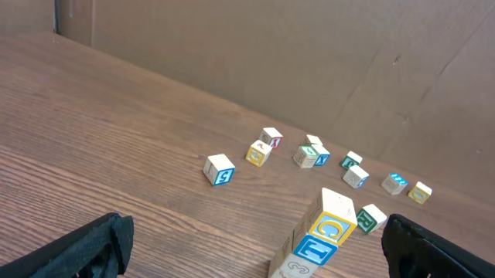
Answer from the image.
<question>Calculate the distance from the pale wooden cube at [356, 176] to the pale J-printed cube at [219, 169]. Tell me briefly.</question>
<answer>Best guess: 27.9 centimetres.</answer>
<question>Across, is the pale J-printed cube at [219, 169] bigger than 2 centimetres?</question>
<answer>yes</answer>
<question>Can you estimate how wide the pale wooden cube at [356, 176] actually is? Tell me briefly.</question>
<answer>roughly 3.4 centimetres</answer>
